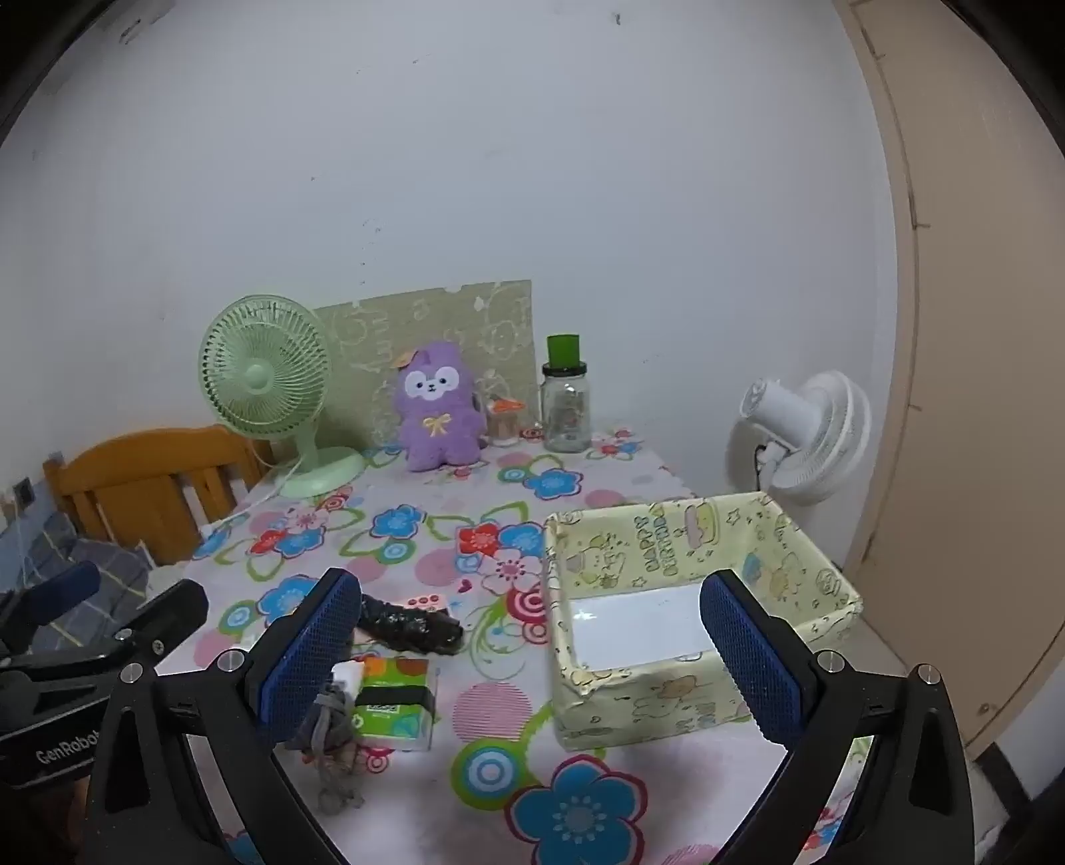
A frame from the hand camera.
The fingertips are 18 cm off the work surface.
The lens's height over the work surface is 27 cm.
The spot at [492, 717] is 0 cm above the work surface.
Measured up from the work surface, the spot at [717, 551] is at 5 cm.
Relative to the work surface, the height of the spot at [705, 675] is 9 cm.
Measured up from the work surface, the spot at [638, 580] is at 3 cm.
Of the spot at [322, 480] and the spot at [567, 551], the spot at [567, 551] is higher.
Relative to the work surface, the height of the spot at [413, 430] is 6 cm.
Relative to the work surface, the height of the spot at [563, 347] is 17 cm.
